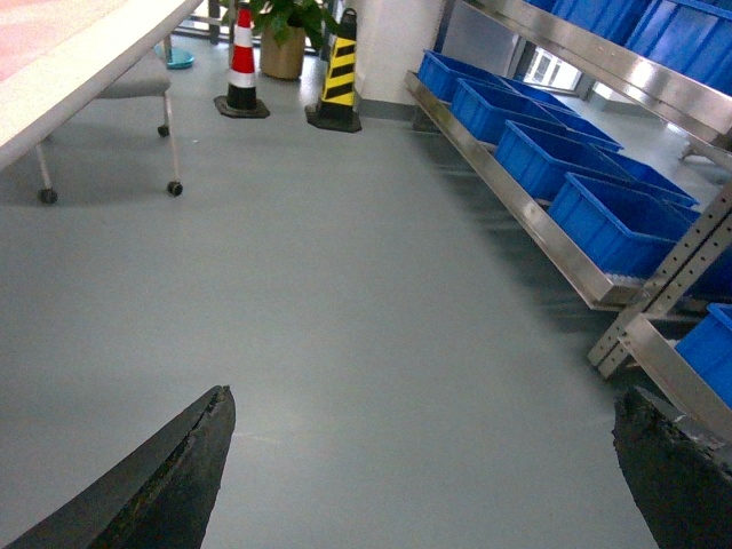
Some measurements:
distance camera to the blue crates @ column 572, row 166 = 171 cm
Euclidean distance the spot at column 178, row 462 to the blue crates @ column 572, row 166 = 187 cm
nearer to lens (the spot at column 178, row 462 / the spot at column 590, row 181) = the spot at column 178, row 462
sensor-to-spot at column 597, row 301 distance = 144 cm
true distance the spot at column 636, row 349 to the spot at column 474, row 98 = 139 cm
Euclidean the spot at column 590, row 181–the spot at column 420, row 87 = 132 cm
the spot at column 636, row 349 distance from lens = 131 cm
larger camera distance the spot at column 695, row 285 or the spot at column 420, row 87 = the spot at column 420, row 87
